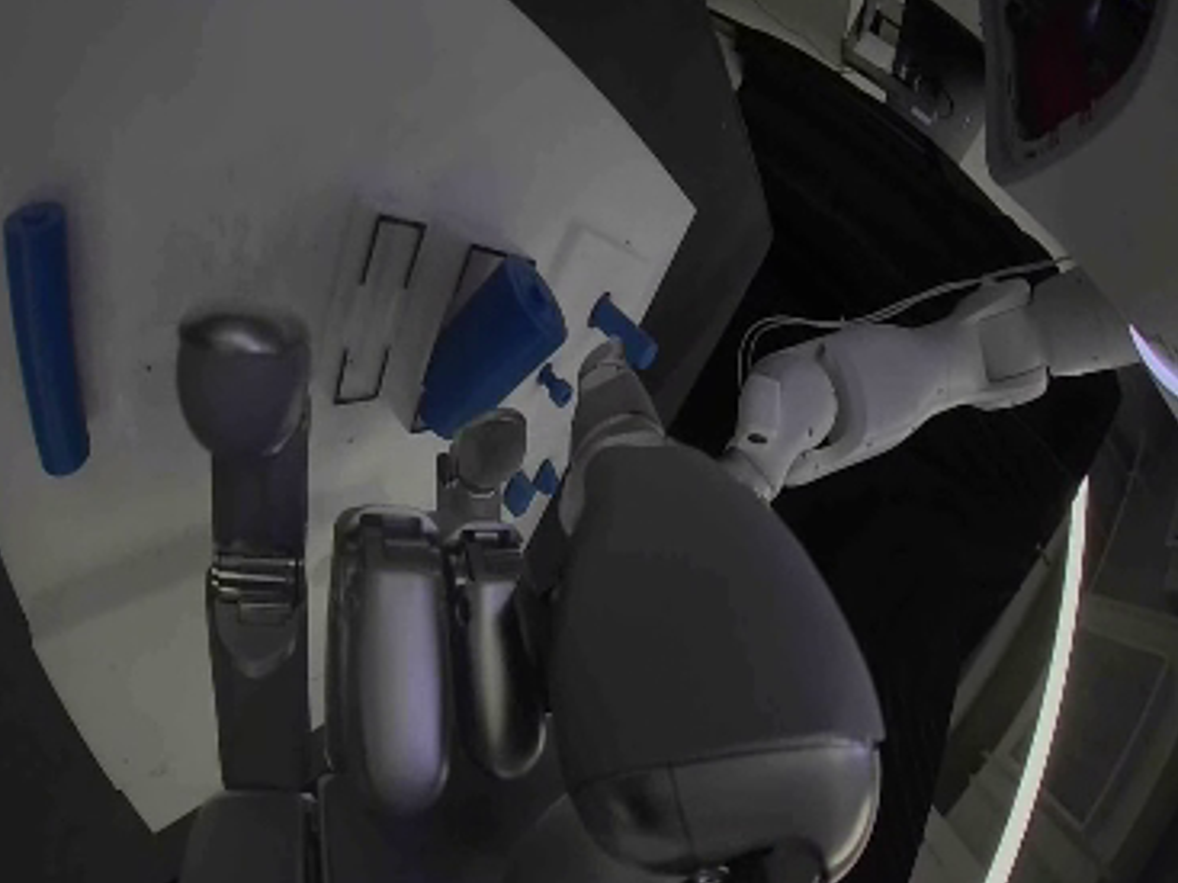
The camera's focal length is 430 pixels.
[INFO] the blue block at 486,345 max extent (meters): 0.063
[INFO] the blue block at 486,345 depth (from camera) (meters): 0.153
